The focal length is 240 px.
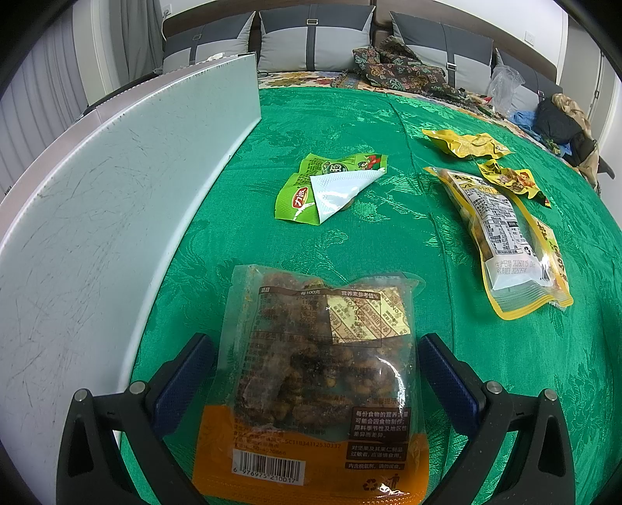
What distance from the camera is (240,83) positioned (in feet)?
0.615

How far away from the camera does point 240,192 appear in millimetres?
180

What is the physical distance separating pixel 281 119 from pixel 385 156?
0.577 ft

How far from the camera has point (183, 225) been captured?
0.152 metres

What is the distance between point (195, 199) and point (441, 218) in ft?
0.626

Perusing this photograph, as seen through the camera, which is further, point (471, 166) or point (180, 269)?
point (471, 166)

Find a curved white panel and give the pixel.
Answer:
[97, 214]

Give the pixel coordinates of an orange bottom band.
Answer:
(324, 461)

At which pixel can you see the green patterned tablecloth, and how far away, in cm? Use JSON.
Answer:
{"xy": [350, 116], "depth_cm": 28.1}

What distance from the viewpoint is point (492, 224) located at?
0.424 feet

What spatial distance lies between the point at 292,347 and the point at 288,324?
0.42 inches

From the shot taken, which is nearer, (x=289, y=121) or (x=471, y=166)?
(x=471, y=166)

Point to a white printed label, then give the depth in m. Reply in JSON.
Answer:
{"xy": [501, 232], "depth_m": 0.125}

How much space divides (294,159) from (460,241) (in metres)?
0.159

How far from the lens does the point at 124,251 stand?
0.316 feet

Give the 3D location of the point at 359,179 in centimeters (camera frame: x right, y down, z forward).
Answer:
(3.1, -6.1, 15.8)

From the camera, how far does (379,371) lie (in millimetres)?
88

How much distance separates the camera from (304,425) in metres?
0.078

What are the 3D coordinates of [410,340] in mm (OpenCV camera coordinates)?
(43, 33, 99)

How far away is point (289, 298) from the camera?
0.108 meters

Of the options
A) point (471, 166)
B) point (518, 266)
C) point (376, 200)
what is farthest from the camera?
point (471, 166)
